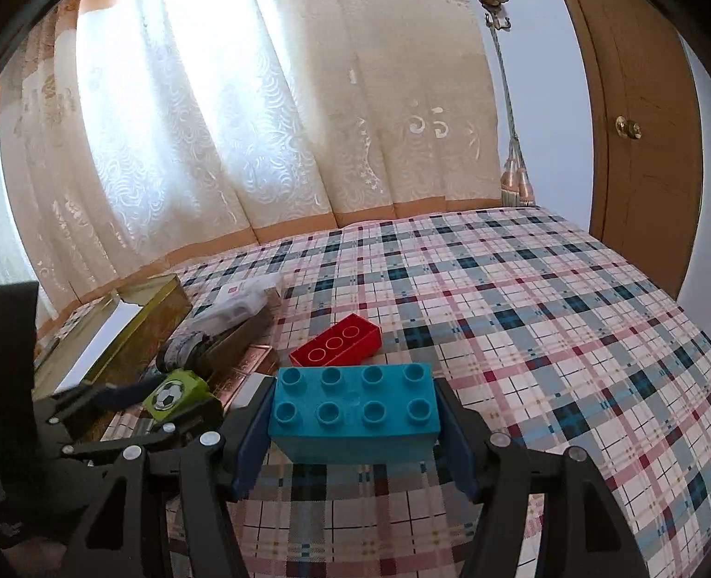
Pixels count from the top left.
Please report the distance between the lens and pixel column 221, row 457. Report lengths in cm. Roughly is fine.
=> 6 cm.
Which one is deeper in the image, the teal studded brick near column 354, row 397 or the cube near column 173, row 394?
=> The cube.
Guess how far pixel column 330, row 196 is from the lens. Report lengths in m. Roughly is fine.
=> 0.46 m.
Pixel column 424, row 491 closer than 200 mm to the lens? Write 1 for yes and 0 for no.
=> 1
